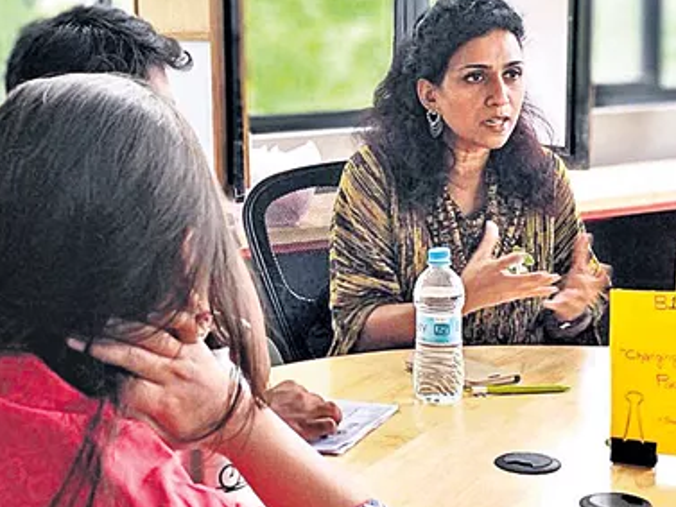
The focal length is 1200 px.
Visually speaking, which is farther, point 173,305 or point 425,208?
point 425,208

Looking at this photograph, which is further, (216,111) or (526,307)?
(216,111)

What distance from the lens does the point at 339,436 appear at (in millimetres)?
1617

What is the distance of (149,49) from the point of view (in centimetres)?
173

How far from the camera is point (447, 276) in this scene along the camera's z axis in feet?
6.93

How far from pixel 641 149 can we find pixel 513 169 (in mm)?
3041

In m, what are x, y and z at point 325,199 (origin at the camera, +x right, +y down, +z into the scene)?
(-0.03, -0.11, 2.47)

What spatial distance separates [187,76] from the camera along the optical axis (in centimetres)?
323

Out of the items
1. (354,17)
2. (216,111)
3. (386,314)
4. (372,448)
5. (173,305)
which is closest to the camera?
(173,305)

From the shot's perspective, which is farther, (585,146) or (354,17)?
(354,17)

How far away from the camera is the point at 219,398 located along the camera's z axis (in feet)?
3.40

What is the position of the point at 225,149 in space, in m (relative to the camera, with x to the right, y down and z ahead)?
(-0.31, -0.29, 3.29)

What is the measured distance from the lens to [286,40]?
184 inches

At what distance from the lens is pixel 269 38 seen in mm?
4641

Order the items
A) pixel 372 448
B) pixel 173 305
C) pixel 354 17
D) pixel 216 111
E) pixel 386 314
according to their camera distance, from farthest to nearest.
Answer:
pixel 354 17 → pixel 216 111 → pixel 386 314 → pixel 372 448 → pixel 173 305

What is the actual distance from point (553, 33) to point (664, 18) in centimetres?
197

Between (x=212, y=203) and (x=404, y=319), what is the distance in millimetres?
1276

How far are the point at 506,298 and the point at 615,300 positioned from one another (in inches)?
22.0

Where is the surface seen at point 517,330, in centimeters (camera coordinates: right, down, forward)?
(34, 15, 230)

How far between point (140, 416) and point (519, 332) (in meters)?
1.44

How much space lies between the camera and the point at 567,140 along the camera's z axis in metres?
3.79

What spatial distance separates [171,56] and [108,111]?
946 mm

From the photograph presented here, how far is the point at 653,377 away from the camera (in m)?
1.51
